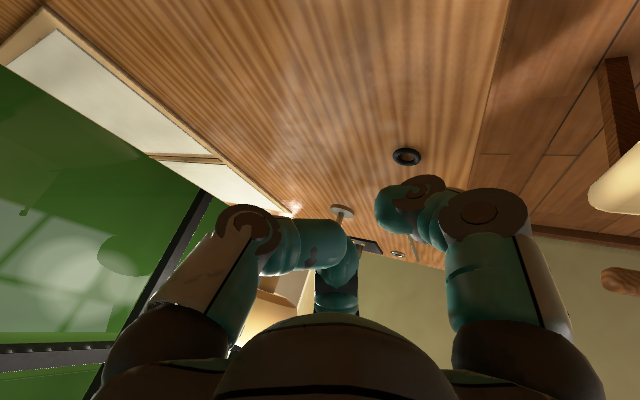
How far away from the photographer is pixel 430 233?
8.3cm

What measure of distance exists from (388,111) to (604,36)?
38.41 inches

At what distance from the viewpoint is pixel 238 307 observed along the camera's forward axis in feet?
0.206

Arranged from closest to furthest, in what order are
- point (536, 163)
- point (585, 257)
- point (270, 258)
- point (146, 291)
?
1. point (270, 258)
2. point (146, 291)
3. point (536, 163)
4. point (585, 257)

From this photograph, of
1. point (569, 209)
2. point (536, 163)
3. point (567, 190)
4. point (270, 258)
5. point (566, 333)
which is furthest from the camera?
point (569, 209)

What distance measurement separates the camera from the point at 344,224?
2.368 ft

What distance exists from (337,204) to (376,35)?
41.2cm

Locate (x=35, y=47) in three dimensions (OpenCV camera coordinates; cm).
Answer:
(-43.4, -23.3, 35.9)

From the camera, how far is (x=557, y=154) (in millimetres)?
1140

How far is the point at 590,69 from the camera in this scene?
31.23 inches

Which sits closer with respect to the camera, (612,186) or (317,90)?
(317,90)

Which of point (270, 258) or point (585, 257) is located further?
point (585, 257)

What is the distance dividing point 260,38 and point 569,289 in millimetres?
2496

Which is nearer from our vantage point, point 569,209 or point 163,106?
point 163,106

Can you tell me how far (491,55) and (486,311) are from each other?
0.215 metres

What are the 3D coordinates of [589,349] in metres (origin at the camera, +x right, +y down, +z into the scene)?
(1.754, 0.973, 1.533)

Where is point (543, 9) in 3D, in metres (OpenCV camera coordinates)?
(0.662, -0.564, 0.698)

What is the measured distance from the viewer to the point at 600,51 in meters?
0.743

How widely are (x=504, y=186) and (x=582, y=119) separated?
58.8cm

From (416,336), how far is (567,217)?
1362 millimetres

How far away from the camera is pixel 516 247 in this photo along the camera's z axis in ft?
0.194

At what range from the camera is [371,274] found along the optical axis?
228.1 cm

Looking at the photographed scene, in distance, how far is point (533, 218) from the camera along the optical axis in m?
1.697
